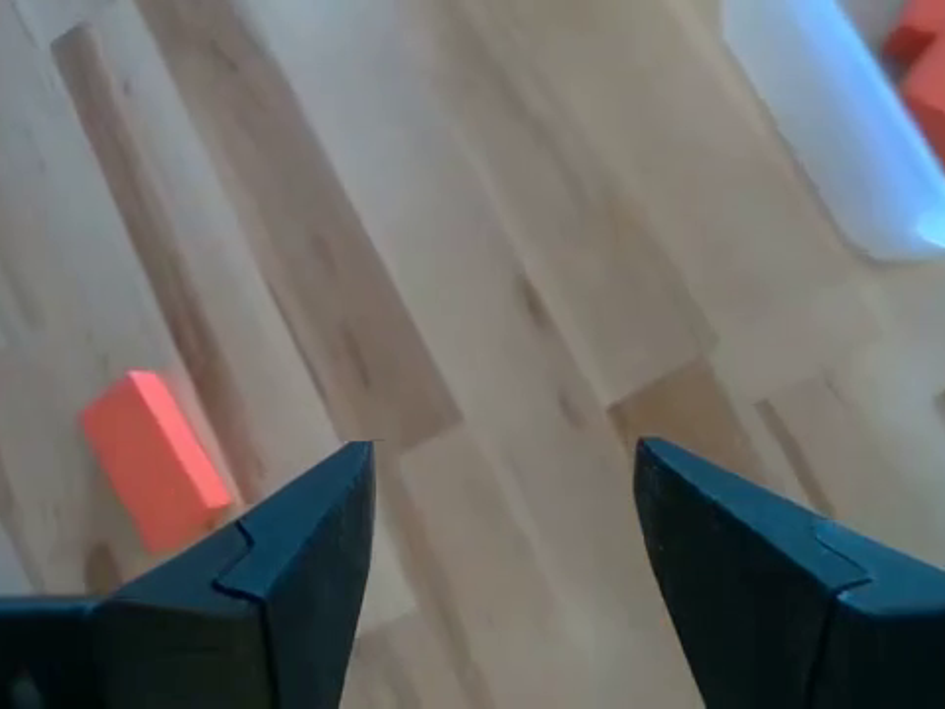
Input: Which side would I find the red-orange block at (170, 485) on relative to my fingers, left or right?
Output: I'm going with left.
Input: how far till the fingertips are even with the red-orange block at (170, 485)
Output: Roughly 10.0 centimeters ahead of the tips.
